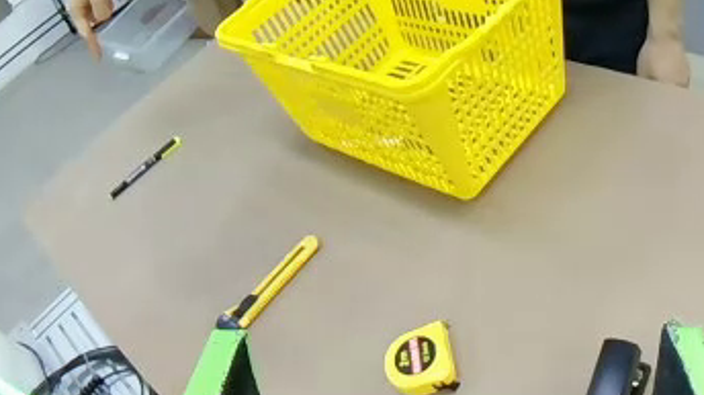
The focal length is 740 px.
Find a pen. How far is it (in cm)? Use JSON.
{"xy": [172, 144], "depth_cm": 104.3}
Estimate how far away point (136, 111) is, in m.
1.16
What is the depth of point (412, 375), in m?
0.60
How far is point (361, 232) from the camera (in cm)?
78.2
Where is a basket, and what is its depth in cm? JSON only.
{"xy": [404, 41], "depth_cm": 99.7}
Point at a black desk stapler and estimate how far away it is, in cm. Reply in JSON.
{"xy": [619, 383], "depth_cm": 50.8}
